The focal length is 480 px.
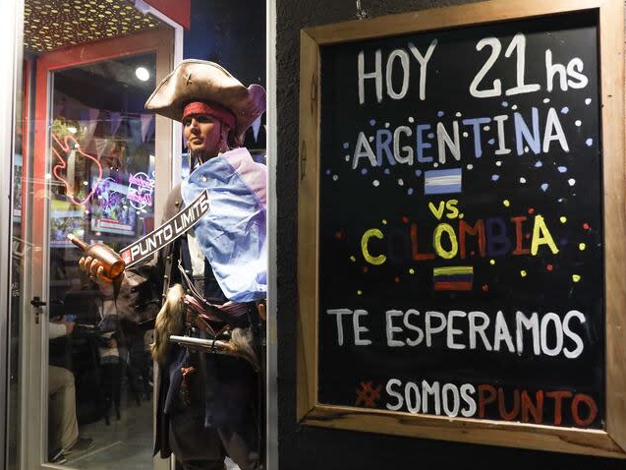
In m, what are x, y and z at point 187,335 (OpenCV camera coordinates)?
(-0.44, 0.35, 1.67)

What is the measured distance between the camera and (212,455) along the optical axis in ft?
5.37

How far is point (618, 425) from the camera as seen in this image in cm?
119

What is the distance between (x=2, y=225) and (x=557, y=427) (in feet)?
6.79

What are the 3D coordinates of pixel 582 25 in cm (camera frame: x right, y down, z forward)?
(71, -55, 125)

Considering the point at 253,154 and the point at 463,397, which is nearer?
the point at 463,397

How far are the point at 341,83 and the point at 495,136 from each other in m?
0.48

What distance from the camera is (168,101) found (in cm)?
177

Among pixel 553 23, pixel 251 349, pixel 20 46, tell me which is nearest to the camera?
pixel 553 23

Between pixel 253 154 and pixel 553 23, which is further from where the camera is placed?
pixel 253 154

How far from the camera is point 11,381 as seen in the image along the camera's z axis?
6.44 feet

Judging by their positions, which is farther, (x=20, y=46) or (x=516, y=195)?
(x=20, y=46)

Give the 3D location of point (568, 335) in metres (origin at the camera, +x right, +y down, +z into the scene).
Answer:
(0.66, 0.26, 1.24)

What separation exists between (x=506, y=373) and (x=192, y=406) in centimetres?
102

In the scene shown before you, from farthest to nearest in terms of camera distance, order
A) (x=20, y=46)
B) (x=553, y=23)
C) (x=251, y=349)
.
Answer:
(x=20, y=46) → (x=251, y=349) → (x=553, y=23)

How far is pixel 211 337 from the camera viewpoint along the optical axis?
163 cm

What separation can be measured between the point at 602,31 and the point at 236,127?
1.11 metres

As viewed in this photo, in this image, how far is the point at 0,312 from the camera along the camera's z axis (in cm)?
193

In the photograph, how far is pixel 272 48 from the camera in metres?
1.55

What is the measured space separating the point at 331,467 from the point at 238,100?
4.02 feet

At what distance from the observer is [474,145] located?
4.36 ft

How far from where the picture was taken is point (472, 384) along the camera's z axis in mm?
1310

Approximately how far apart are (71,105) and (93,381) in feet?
4.02
